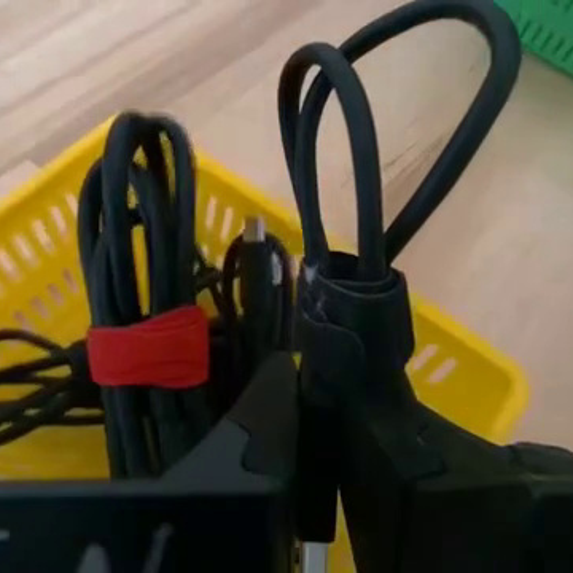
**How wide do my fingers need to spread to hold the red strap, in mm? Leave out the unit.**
16

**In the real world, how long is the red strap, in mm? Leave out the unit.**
28

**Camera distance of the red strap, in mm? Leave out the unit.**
118

